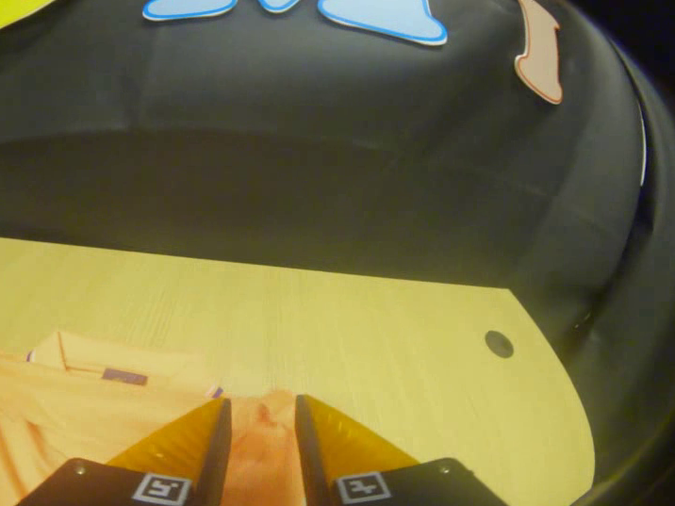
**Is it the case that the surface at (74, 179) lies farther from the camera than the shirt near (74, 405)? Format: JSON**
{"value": true}

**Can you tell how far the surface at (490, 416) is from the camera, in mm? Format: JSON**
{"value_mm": 248}

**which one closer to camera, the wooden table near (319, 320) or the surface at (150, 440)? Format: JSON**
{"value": "surface at (150, 440)"}

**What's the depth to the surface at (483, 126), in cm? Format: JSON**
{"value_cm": 34.8}

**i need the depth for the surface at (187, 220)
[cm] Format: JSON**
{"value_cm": 33.2}

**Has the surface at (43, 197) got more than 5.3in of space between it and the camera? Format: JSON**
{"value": true}

